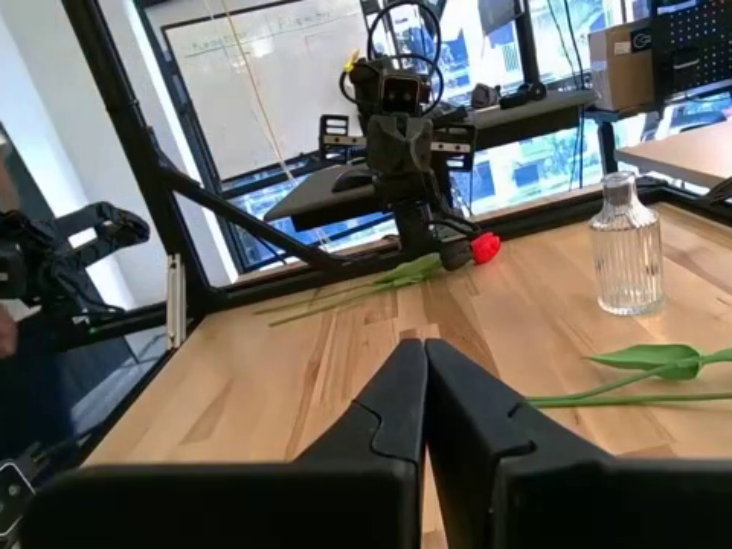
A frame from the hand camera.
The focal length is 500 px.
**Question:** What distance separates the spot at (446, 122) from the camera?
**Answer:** 58.5 cm.

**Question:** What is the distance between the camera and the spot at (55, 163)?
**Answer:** 322.2 cm.

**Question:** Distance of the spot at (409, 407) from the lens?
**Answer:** 7.2 cm.

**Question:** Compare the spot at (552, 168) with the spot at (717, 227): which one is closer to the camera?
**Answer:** The spot at (717, 227).

